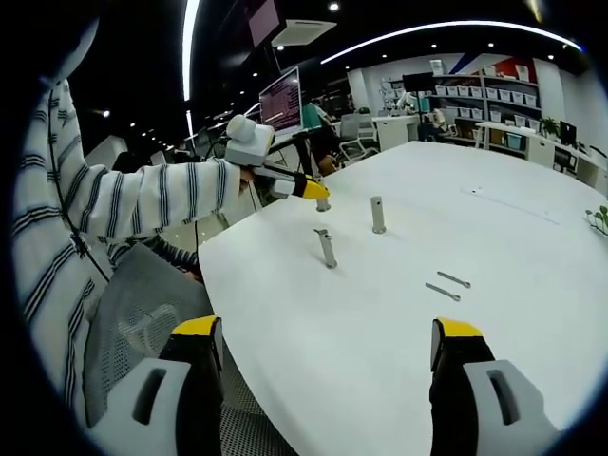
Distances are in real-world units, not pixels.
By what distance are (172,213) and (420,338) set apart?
35.8cm

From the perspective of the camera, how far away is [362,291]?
253 mm

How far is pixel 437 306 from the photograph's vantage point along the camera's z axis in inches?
7.79

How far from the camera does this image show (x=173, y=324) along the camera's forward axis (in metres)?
0.21

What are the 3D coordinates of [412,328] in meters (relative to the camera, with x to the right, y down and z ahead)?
(0.108, 0.107, 0.187)

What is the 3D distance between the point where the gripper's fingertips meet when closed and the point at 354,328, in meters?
0.11

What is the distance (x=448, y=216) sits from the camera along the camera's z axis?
336 mm

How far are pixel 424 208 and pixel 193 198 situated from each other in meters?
0.43

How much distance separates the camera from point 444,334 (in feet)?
0.35

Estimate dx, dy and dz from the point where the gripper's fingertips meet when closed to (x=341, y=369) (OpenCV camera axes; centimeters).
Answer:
(2.2, 7.8, 4.5)

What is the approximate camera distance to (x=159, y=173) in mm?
217

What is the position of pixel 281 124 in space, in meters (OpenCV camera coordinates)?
(-0.133, -0.418, 0.697)

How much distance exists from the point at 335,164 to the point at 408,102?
289.7cm

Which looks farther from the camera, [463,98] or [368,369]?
[463,98]

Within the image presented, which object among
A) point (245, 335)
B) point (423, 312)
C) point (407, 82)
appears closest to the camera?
point (423, 312)

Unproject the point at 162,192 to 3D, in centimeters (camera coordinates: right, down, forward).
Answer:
(-21.7, -5.7, 22.1)

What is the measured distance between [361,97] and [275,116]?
5.79 meters

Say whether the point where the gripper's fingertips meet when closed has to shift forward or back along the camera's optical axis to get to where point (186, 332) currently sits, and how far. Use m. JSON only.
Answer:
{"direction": "back", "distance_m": 0.018}

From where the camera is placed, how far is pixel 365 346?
18.7cm

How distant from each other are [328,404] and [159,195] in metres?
0.33

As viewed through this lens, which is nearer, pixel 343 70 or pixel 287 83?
pixel 287 83

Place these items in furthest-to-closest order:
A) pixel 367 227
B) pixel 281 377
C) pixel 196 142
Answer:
1. pixel 196 142
2. pixel 367 227
3. pixel 281 377

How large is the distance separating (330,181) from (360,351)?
0.55 meters

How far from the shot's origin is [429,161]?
2.089 ft

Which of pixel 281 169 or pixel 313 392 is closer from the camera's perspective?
pixel 313 392

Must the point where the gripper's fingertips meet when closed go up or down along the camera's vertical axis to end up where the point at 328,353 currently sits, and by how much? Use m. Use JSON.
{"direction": "down", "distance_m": 0.070}

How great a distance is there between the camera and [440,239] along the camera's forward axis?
0.29m
